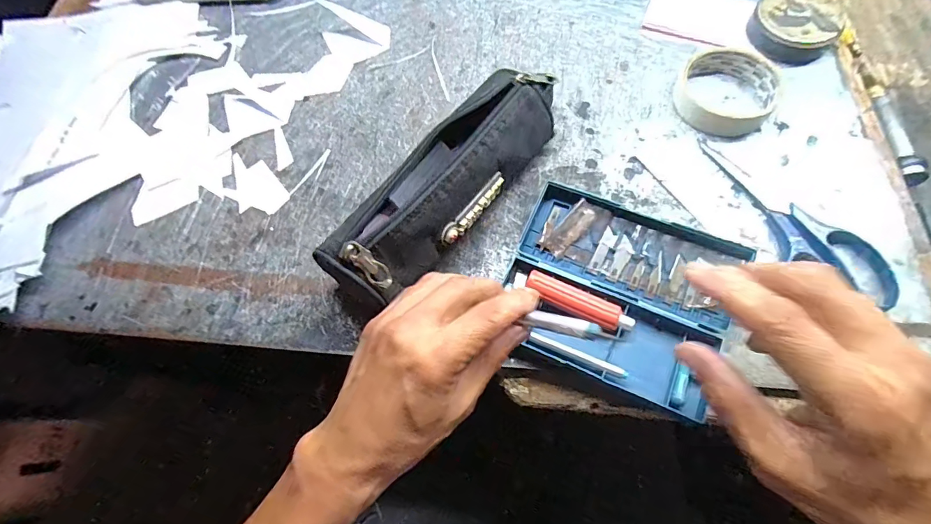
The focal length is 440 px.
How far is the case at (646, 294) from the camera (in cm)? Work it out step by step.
Edges: (512, 264), (725, 335)
Actual span ≈ 16.4 cm
Apparent span = sqrt((725 - 512)^2 + (335 - 264)^2) = 225 px
Depth = focal length * actual span / apparent span = 440 * 16.4 / 225 = 32.1 cm
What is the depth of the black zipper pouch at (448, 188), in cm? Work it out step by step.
Edges: (553, 76), (344, 290)
Actual span ≈ 23.4 cm
Apparent span = sqrt((553 - 344)^2 + (290 - 76)^2) = 299 px
Depth = focal length * actual span / apparent span = 440 * 23.4 / 299 = 34.4 cm
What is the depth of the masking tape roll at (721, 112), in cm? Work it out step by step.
Edges: (673, 93), (778, 93)
Actual span ≈ 9.5 cm
Apparent span = 778 - 673 = 105 px
Depth = focal length * actual span / apparent span = 440 * 9.5 / 105 = 39.8 cm
